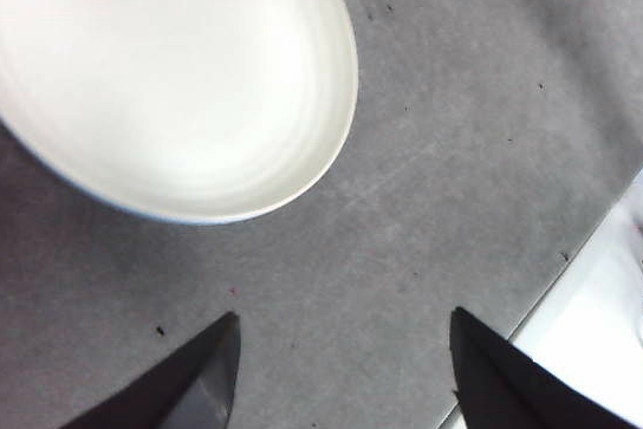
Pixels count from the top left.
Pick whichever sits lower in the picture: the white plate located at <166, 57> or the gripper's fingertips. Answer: The gripper's fingertips.
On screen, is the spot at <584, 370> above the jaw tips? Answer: No.
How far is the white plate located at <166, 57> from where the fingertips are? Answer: 8.5 in.
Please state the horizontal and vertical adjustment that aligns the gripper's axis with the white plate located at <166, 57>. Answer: Left 3.8 in and up 1.6 in.
